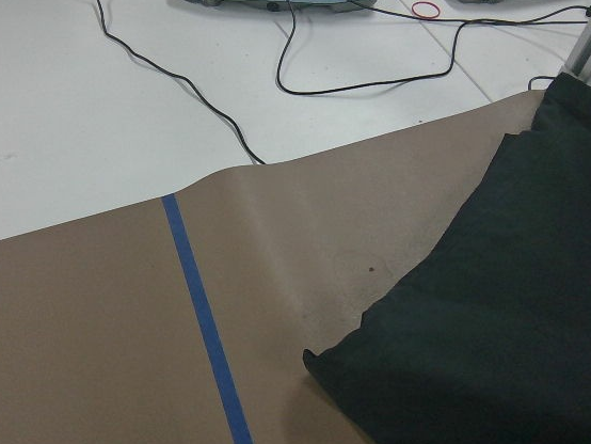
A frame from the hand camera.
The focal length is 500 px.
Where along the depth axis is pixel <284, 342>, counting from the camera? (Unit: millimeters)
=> 321
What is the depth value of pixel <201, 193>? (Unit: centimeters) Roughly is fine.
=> 39
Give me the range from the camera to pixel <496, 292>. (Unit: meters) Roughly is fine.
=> 0.34
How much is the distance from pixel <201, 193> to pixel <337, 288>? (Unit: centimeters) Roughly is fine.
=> 13
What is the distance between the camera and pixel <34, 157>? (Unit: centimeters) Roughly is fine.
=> 54
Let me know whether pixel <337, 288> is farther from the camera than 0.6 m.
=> nope
